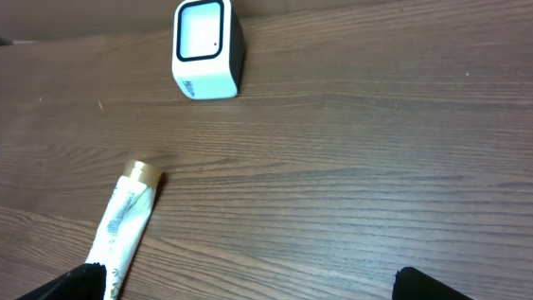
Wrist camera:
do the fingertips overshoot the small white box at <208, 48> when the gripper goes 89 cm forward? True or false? true
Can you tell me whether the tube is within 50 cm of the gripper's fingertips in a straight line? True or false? true
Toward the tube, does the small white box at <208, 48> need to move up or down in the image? down
